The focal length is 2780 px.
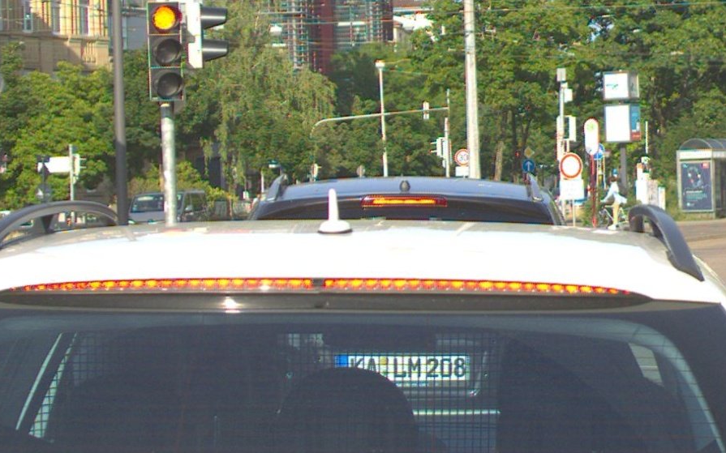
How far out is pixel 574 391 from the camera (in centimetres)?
361

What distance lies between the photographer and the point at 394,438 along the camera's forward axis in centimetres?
373

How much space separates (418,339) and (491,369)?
21cm

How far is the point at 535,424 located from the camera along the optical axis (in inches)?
141

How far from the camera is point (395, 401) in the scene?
3.53m

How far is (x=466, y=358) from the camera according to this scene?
11.7ft

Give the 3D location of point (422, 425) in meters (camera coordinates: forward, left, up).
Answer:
(3.65, -0.08, -0.26)

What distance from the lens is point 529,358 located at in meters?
3.67

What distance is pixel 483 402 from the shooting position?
352cm

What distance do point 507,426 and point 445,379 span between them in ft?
0.59

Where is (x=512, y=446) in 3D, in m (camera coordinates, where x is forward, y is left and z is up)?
(3.56, -0.19, -0.28)

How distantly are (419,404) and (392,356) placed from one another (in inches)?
6.7

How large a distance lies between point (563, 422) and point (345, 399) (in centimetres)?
28

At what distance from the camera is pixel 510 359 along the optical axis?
11.7 ft

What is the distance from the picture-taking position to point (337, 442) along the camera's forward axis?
3417mm

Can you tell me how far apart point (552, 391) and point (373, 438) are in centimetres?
33

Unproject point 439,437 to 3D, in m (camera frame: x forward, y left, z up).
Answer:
(3.72, -0.10, -0.28)
